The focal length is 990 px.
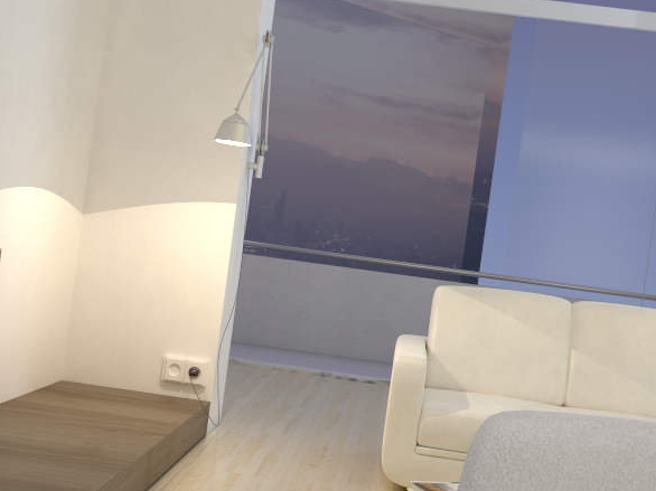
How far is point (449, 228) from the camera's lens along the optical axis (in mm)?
13925

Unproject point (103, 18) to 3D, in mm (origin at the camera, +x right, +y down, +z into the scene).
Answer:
(-1027, -1039, 4582)

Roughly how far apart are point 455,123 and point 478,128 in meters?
0.45

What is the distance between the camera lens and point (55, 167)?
13.8ft

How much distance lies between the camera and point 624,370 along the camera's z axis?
4.45 m

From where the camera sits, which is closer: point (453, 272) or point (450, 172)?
point (453, 272)

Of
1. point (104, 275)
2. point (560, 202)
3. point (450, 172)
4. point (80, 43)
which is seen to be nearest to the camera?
point (80, 43)

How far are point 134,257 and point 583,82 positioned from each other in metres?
3.83

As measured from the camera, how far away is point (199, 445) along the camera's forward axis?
4.38 m

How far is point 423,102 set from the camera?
13.5m

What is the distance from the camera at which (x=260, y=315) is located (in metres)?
8.30

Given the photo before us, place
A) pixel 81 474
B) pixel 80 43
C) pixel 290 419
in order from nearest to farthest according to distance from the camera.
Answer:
pixel 81 474, pixel 80 43, pixel 290 419

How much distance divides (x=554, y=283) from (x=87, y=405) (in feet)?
12.9

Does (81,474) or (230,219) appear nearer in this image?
(81,474)

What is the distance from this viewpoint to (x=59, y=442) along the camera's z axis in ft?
11.2

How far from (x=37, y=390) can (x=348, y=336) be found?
13.8 ft

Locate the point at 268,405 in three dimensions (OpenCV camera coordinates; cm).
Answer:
(-34, 91, 564)

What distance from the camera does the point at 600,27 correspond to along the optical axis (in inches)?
277

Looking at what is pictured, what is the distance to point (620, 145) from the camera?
701 cm

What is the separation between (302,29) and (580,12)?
5.74 meters

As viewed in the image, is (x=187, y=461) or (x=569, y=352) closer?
(x=187, y=461)

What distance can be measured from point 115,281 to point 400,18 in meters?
9.80

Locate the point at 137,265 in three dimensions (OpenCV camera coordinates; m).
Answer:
(-0.89, 0.09, 4.62)
